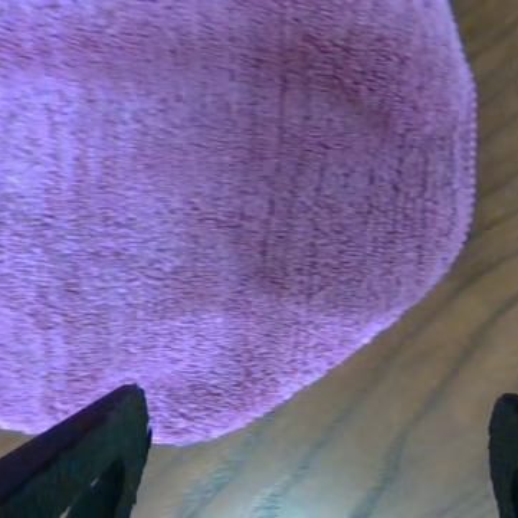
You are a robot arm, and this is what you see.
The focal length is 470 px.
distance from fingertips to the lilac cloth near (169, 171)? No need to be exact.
roughly 8 cm

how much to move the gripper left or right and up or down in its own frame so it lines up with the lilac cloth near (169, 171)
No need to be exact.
left: 4 cm and up: 4 cm

